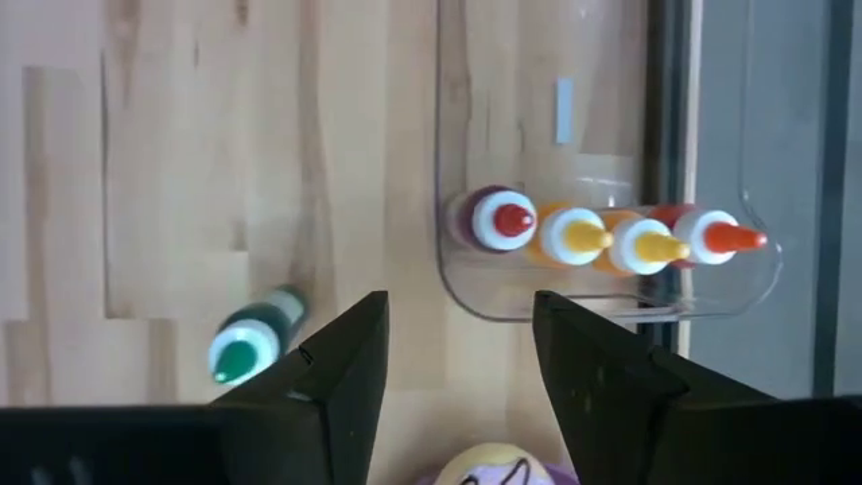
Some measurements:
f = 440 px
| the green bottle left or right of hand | Left. |
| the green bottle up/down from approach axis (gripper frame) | Down: 2.1 inches. |
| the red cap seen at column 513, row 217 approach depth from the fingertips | 3.7 inches. |
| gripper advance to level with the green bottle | 3.1 inches. |
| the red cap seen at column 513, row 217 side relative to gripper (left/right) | Right. |
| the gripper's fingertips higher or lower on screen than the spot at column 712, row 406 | Higher. |
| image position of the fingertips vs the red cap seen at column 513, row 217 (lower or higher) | Lower. |
